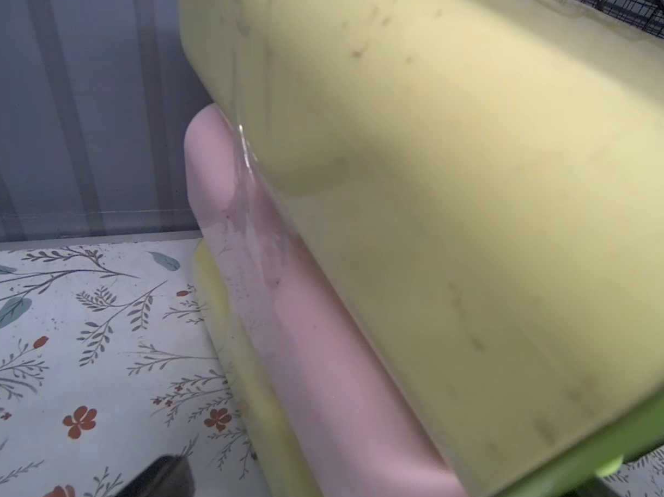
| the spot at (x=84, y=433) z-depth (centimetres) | 21.3 |
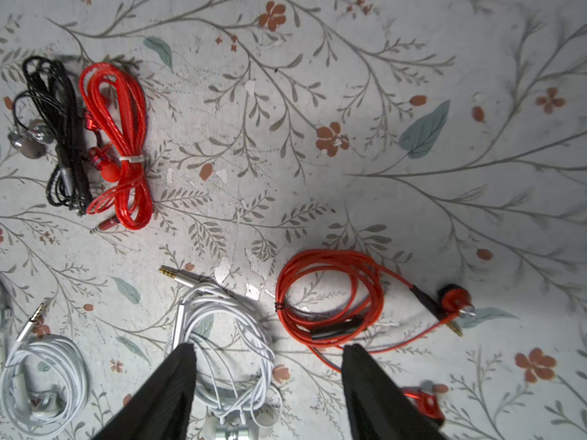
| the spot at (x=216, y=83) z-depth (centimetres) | 15.1 |
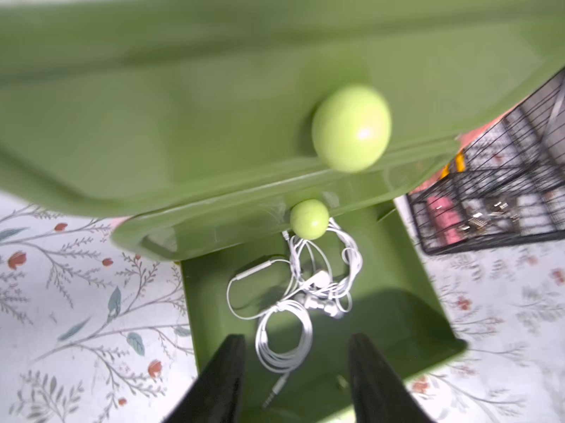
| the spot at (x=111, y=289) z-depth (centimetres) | 23.1 |
